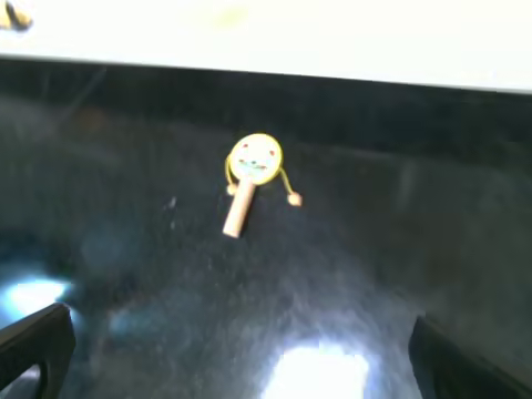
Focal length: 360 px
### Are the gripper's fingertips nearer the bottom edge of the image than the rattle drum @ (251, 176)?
Yes.

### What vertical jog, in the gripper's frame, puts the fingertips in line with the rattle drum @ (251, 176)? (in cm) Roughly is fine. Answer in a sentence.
The gripper's vertical error to the rattle drum @ (251, 176), expressed in its own frame, is 6 cm down.

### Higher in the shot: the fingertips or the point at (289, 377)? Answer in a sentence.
In the shot, the fingertips appear higher than the point at (289, 377).

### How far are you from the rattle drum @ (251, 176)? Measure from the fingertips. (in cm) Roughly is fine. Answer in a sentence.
The straight-line distance between the gripper tips and the rattle drum @ (251, 176) is 24 cm.

